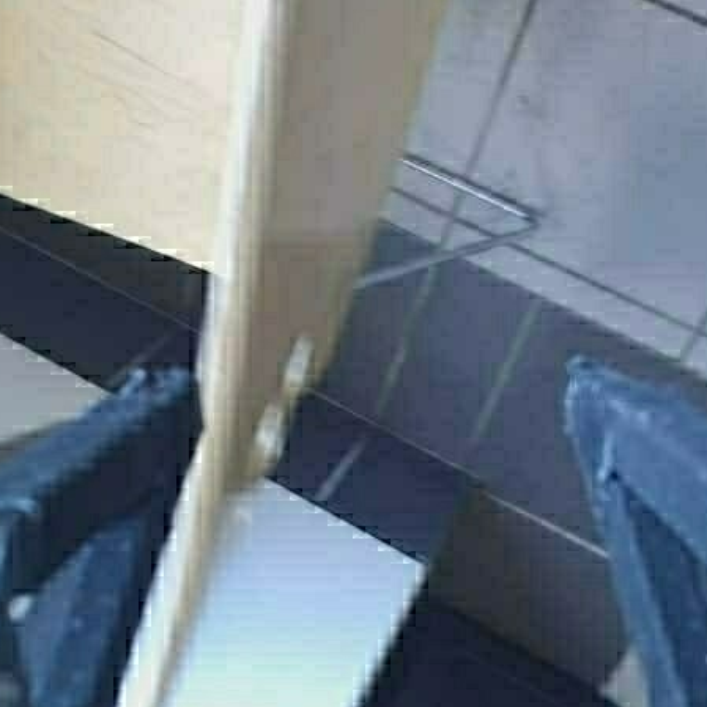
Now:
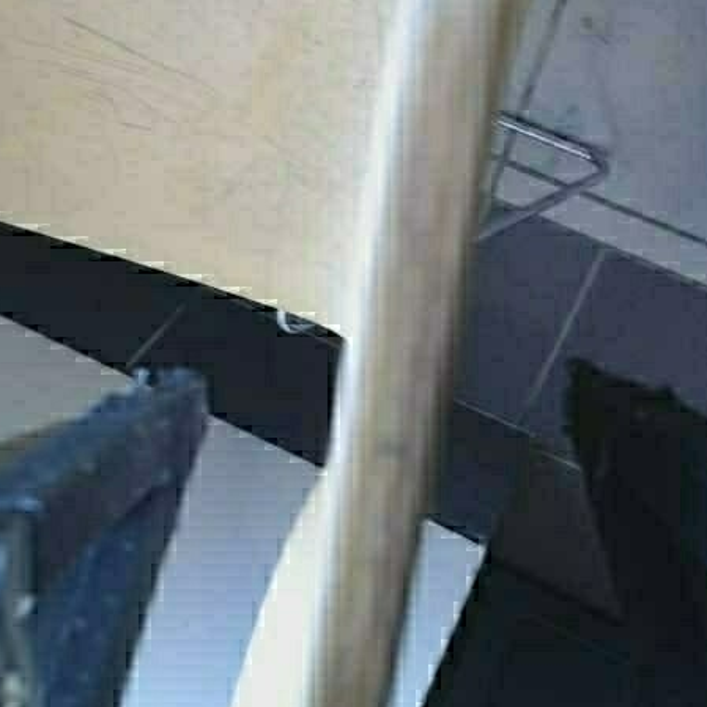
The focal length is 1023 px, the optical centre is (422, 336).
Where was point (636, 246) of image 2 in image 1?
[565, 298]
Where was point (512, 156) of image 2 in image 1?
[460, 214]
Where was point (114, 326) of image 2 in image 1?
[101, 351]
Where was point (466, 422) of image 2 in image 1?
[413, 460]
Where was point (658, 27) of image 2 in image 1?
[585, 107]
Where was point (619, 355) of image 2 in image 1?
[550, 398]
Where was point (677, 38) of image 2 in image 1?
[600, 117]
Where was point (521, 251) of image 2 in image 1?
[467, 299]
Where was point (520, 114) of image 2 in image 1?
[469, 176]
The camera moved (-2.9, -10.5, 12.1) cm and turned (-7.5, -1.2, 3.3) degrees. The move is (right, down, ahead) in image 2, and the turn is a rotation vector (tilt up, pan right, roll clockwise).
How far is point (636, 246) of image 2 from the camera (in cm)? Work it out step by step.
In image 1: (565, 298)
Lens distortion: small
Corrected for the turn = (565, 298) rotated by (7.5, 1.2, -3.3) degrees = (583, 153)
Disparity in y = 153 - 246 = -93 px
Pixels from centre = 153 - 336 = -183 px
Depth = (focal length · move down - pixels from centre · move ahead) / disparity = (1023 · (-10.5) - (-183) · 12.1) / (-93) = (-10741.5 - (-2214.3)) / (-93) = -8527.2 / (-93) = 91.7 cm
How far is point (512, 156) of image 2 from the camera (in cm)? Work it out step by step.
In image 1: (460, 214)
Lens distortion: small
Corrected for the turn = (460, 214) rotated by (7.5, 1.2, -3.3) degrees = (472, 72)
Disparity in y = 72 - 156 = -84 px
Pixels from centre = 72 - 336 = -264 px
Depth = (focal length · move down - pixels from centre · move ahead) / disparity = (1023 · (-10.5) - (-264) · 12.1) / (-84) = (-10741.5 - (-3194.4)) / (-84) = -7547.1 / (-84) = 89.8 cm
